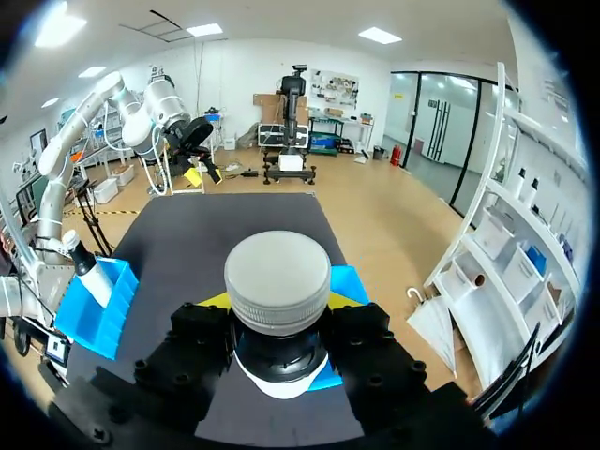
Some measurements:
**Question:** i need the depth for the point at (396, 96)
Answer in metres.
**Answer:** 3.591 m

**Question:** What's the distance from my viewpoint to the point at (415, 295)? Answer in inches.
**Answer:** 48.5 in

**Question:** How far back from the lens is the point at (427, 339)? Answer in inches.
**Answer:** 35.3 in

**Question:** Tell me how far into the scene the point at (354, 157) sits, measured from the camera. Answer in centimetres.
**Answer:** 392.6 cm

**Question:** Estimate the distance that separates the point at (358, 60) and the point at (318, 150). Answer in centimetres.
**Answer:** 251.2 cm

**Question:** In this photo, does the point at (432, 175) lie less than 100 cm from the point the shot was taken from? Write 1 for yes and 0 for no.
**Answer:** 0

